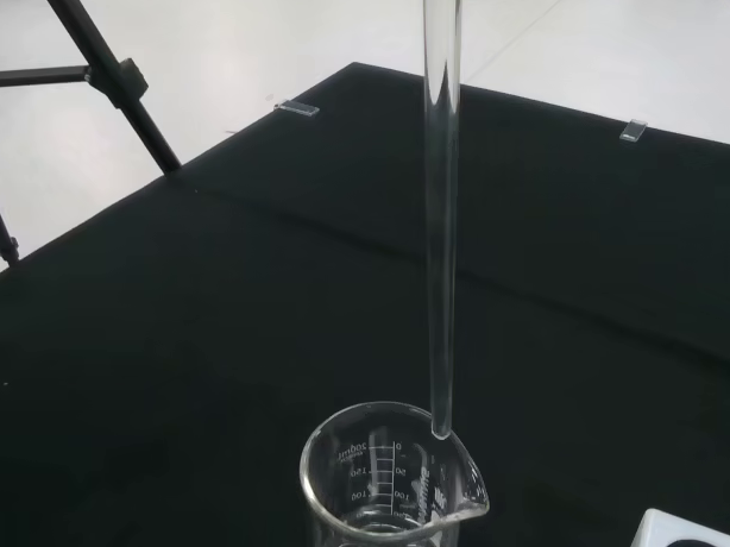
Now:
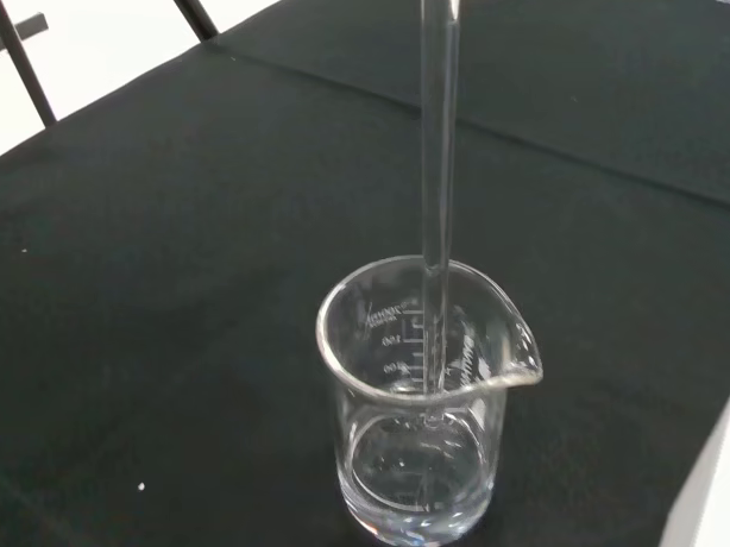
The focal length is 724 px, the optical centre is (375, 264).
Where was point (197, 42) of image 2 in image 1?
[161, 174]
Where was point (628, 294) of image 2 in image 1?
[557, 414]
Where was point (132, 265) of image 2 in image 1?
[109, 397]
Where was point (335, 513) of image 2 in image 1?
out of view
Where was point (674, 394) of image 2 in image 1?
[600, 507]
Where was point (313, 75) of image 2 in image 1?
[271, 207]
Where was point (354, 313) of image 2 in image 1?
[329, 452]
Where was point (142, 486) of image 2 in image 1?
out of view
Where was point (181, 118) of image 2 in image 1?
[149, 249]
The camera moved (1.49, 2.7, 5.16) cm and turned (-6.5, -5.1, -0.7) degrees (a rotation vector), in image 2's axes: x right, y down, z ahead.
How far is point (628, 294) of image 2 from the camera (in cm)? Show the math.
In image 1: (557, 414)
Lens distortion: small
Without the rotation = (557, 414) rotated by (6.5, 5.1, 0.7) degrees = (622, 335)
Parallax in y = 335 - 294 = 41 px
Pixels from centre = 335 - 264 = 71 px
Depth = (focal length * move down - pixels from centre * move ahead) / parallax = (724 * 2.7 - 71 * 5.16) / 41 = (1954.8 - 366.36) / 41 = 1588.44 / 41 = 38.7 cm
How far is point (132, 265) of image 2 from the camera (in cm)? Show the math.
In image 1: (109, 397)
Lens distortion: small
Without the rotation = (109, 397) rotated by (6.5, 5.1, 0.7) degrees = (182, 308)
Parallax in x = 182 - 132 = 50 px
Pixels from centre = 182 - 375 = -193 px
Depth = (focal length * move right - pixels from centre * move ahead) / parallax = (724 * 1.49 - (-193) * 5.16) / 50 = (1078.76 - (-995.88)) / 50 = 2074.64 / 50 = 41.5 cm
